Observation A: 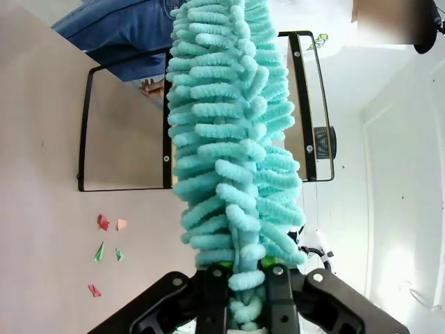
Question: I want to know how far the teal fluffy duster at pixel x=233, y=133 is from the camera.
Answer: 11.2 cm

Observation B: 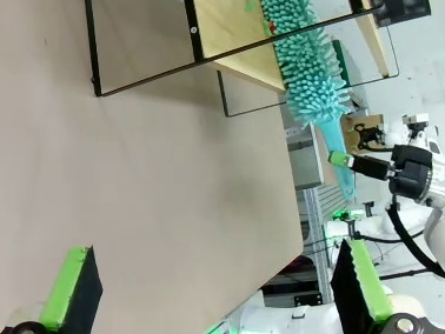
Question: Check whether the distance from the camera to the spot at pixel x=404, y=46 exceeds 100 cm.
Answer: yes

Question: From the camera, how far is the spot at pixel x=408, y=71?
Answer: 328.7 cm

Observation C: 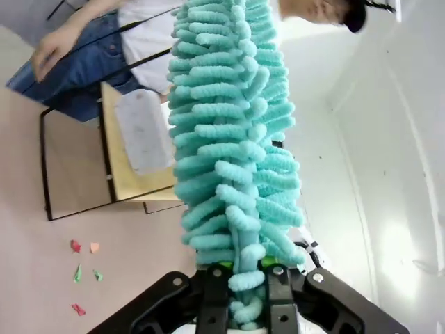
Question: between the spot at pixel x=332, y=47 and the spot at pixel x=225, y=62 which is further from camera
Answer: the spot at pixel x=332, y=47

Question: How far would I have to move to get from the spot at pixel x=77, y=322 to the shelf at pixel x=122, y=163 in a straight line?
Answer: 29.3 cm

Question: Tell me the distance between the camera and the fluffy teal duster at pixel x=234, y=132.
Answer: 11.3 cm

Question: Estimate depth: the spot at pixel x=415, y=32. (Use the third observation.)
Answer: 126.1 cm

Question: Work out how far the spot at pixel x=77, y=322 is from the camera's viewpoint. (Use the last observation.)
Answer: 32.8 cm

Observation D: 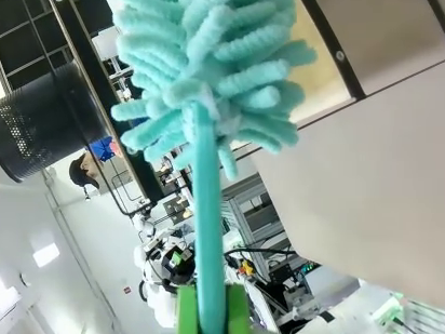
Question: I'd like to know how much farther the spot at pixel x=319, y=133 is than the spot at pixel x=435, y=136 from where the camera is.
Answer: 27.9 cm

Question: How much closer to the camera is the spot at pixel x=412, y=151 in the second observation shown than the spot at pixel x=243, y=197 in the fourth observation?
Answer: 169.2 cm

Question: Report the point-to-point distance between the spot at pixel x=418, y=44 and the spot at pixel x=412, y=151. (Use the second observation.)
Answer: 302.1 cm

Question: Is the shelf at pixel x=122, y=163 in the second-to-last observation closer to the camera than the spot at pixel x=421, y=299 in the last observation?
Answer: yes

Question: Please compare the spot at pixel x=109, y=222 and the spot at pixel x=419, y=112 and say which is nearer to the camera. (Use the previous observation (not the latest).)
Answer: the spot at pixel x=109, y=222

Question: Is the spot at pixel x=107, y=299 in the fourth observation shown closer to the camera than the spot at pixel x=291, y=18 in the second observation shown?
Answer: no

